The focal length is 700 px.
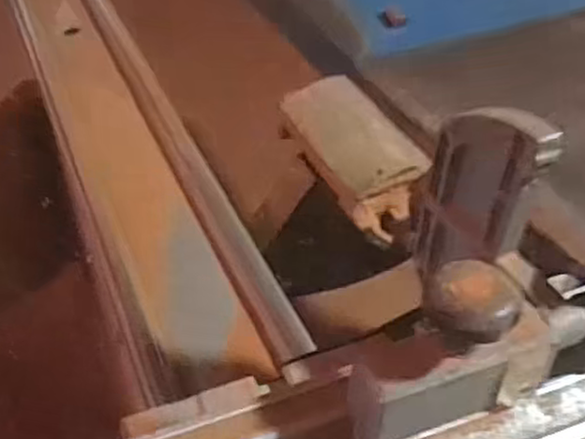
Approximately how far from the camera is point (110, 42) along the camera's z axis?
3.443 ft

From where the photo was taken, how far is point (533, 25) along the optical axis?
0.884 m

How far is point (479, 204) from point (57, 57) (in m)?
0.804

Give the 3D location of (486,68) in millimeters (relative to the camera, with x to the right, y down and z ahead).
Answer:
(211, -167, 814)

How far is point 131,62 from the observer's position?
0.986 m

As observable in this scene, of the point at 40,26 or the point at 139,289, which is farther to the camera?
the point at 40,26

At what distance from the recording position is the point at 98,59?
1.084 meters

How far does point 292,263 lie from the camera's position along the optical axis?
929mm

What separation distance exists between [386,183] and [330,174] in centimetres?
6.1

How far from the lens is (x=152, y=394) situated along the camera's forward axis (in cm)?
60.6

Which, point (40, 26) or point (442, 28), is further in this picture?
point (40, 26)

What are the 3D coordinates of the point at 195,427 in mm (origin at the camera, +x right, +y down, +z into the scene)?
(-55, 118, 387)

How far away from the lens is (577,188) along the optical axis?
2.225 feet

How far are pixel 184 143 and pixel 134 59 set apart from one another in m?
0.219

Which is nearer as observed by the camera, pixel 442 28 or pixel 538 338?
pixel 538 338

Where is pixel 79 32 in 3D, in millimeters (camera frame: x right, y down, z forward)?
(-348, -306, 1115)

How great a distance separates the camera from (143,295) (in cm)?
68.0

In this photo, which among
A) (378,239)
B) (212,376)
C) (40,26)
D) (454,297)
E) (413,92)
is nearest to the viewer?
(454,297)

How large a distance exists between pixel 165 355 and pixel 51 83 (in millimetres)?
570

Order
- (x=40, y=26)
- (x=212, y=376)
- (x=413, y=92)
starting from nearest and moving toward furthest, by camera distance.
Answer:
(x=212, y=376)
(x=413, y=92)
(x=40, y=26)

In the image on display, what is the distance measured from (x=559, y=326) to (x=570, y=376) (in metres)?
0.045

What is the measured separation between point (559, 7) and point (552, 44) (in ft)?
0.439

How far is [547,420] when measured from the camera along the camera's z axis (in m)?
0.416
